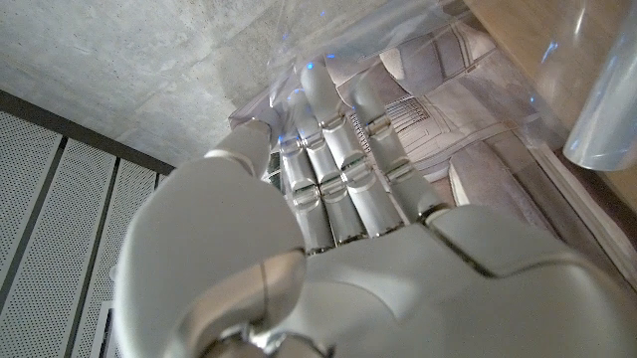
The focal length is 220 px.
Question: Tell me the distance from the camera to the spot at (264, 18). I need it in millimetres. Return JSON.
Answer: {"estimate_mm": 807}

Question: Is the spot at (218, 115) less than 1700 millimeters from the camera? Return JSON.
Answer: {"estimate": true}

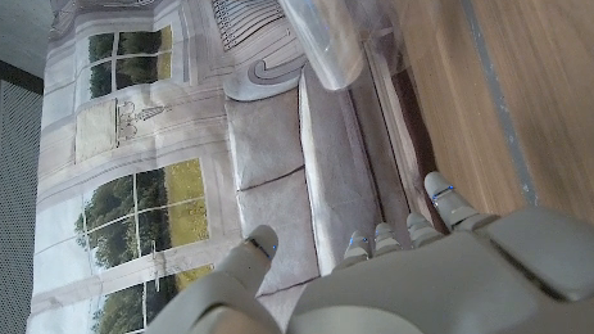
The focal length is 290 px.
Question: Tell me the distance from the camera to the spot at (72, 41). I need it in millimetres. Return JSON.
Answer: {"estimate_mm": 808}

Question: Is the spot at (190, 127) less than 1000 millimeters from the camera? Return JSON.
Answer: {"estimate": true}

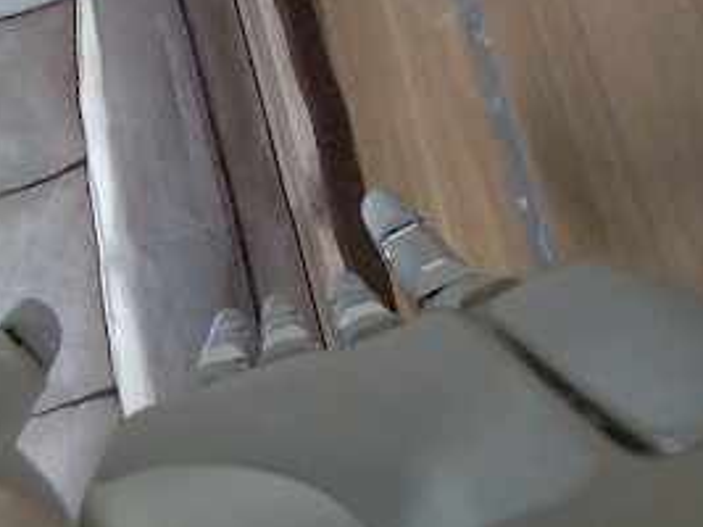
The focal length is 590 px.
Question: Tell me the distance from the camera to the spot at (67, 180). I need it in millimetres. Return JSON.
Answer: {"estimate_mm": 479}

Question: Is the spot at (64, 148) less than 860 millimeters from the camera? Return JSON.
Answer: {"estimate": true}

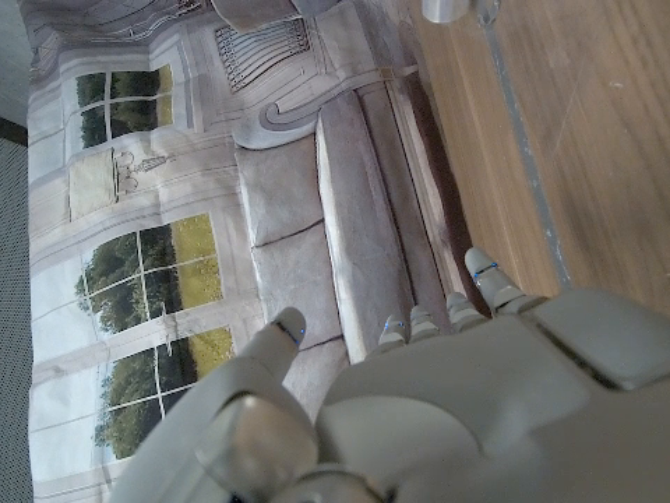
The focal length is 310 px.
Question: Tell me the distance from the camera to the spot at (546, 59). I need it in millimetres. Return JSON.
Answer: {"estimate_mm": 184}

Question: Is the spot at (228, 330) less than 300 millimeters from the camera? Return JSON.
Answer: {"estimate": false}

